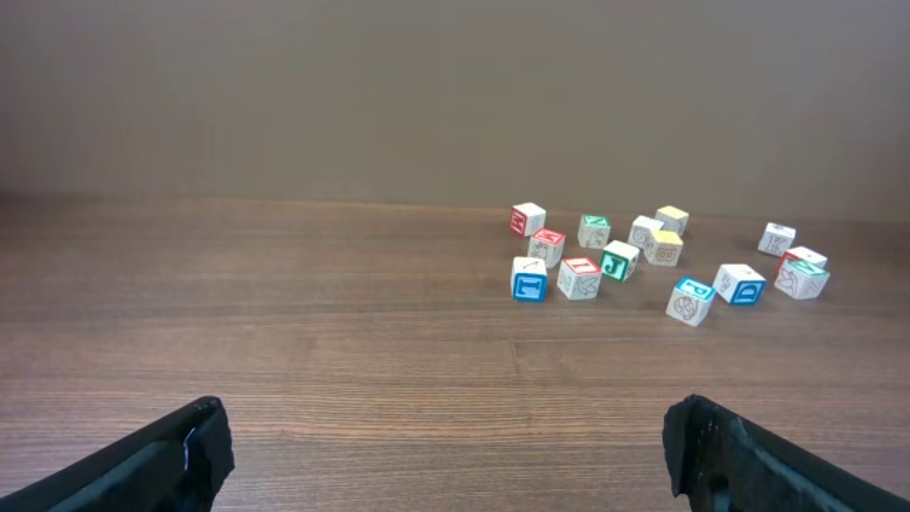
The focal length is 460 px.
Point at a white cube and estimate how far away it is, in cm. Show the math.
Location: (579, 270)
Opposite edges: (558, 278), (600, 278)
Apparent span = 600 - 558 = 42 px
Actual span ≈ 4.1 cm
Distance = focal length · actual span / apparent span = 460 · 4.1 / 42 = 44.9 cm
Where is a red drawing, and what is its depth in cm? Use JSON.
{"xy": [519, 219], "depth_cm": 56.3}
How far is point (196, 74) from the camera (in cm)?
53.9
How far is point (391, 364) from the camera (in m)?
0.357
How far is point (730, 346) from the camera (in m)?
0.401
